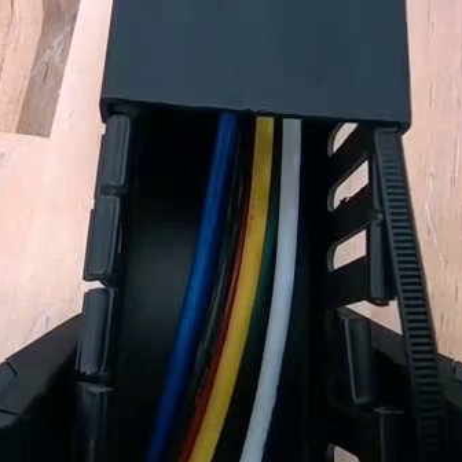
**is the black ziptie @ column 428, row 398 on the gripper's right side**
Yes

